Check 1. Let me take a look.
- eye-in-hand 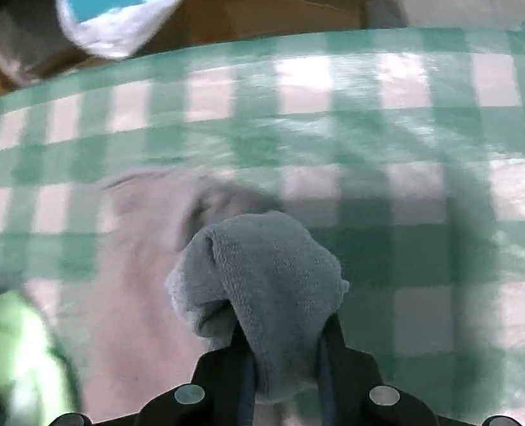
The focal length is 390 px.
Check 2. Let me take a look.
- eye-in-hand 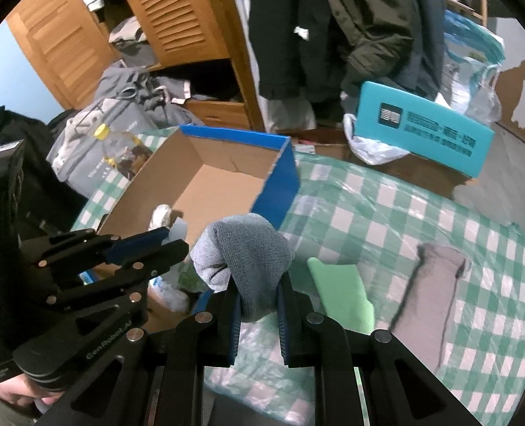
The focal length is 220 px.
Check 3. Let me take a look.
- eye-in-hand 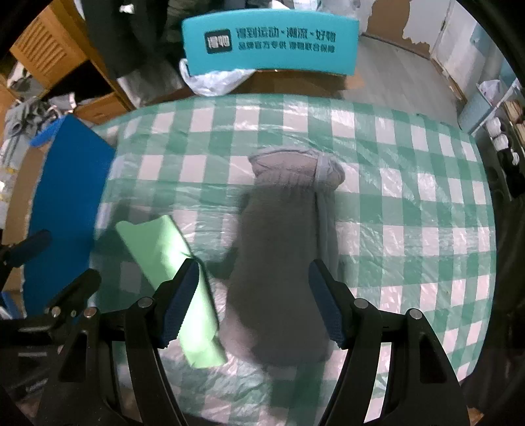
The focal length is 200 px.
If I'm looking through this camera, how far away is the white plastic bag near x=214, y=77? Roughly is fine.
From the viewpoint of this photo, the white plastic bag near x=214, y=77 is 35 cm away.
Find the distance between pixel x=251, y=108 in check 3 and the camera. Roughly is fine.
The camera depth at pixel x=251, y=108 in check 3 is 23 cm.
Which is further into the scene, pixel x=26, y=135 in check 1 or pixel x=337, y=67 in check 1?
Of pixel x=26, y=135 in check 1 and pixel x=337, y=67 in check 1, the one with the larger depth is pixel x=26, y=135 in check 1.
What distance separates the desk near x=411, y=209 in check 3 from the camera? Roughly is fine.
The desk near x=411, y=209 in check 3 appears at a camera distance of 19 cm.
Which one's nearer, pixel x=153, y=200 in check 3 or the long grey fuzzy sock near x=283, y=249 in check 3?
In the comparison between pixel x=153, y=200 in check 3 and the long grey fuzzy sock near x=283, y=249 in check 3, the closer to the camera is the long grey fuzzy sock near x=283, y=249 in check 3.
